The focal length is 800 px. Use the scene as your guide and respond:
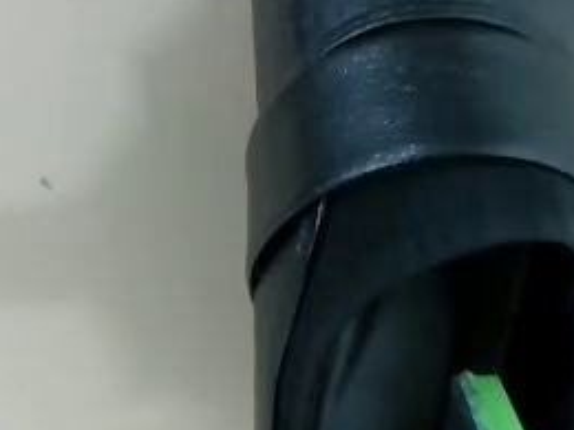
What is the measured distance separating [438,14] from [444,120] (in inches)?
0.77

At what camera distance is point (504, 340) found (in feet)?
0.440

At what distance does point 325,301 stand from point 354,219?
0.041ft

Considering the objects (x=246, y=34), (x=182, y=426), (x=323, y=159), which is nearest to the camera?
(x=323, y=159)

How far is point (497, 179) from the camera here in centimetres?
11.1

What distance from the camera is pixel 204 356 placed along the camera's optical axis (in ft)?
0.717

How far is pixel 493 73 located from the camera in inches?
4.61

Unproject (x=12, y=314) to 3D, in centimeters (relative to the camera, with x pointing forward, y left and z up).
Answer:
(21.2, 7.6, -2.8)

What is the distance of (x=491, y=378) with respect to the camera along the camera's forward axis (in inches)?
5.26

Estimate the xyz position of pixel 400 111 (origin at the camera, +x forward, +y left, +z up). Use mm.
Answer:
(116, -17, 15)

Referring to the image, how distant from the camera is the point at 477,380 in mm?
132

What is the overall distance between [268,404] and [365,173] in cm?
4.1

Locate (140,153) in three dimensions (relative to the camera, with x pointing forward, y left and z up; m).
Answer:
(0.200, 0.037, 0.016)

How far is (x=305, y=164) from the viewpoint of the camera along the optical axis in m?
0.122

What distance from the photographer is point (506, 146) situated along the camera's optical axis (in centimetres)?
11.2

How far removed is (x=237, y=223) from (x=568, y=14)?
0.343 feet

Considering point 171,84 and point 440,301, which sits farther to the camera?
point 171,84

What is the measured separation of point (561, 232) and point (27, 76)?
0.450 ft

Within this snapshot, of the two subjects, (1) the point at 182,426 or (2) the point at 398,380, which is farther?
(1) the point at 182,426

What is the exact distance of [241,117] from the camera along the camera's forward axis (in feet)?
0.650

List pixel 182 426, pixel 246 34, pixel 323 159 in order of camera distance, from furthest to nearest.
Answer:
pixel 182 426 > pixel 246 34 > pixel 323 159

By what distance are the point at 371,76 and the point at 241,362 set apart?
12.0 centimetres
